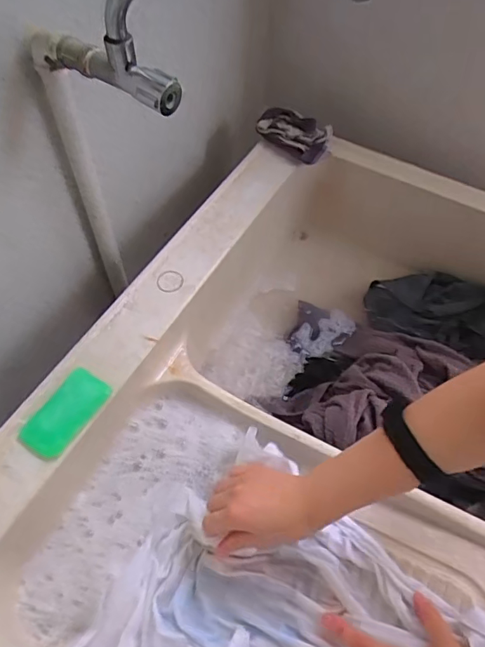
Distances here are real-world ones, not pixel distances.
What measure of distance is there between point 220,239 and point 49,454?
348 millimetres

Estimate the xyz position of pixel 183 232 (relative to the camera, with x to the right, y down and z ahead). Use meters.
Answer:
(-0.086, -0.133, 0.691)

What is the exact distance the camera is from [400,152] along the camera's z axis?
1.035m

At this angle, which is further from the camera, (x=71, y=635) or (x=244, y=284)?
(x=244, y=284)

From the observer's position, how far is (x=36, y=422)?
541 millimetres

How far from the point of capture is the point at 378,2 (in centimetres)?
56.9

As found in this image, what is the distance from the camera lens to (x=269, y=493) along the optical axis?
48.8 cm

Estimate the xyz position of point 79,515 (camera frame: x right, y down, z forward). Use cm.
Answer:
(-19.0, 22.3, 58.4)

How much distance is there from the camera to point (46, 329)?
0.738 m

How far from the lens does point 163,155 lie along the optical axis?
0.758 metres

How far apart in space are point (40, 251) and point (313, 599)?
20.69 inches

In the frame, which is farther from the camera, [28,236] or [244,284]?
[244,284]

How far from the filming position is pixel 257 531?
475 mm

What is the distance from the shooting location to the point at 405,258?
0.896m

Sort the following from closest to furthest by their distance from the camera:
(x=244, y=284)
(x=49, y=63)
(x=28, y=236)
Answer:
(x=49, y=63)
(x=28, y=236)
(x=244, y=284)

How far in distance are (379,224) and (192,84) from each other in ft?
1.306

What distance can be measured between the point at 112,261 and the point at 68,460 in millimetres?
318

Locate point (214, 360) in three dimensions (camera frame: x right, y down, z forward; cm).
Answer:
(-4.3, 5.7, 76.8)

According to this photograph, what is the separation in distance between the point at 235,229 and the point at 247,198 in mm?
73

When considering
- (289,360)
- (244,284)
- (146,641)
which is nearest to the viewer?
(146,641)

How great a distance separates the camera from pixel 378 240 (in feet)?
2.893

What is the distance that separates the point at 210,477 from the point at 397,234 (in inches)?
21.08
